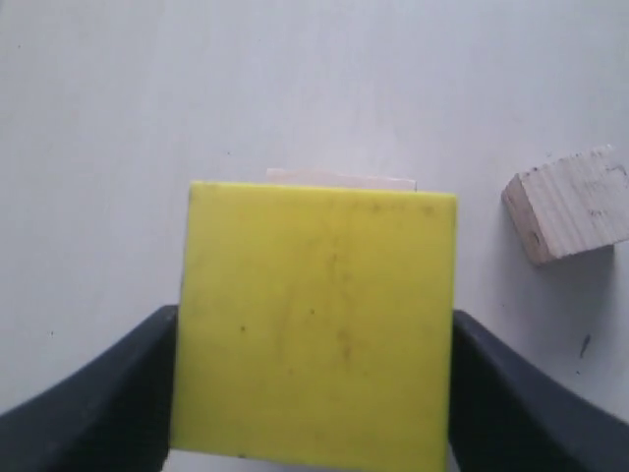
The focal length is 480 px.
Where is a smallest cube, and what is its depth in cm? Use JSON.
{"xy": [568, 204], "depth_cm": 25.3}
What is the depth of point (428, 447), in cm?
6.4
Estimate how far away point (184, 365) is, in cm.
9.8
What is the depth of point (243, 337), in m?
0.10
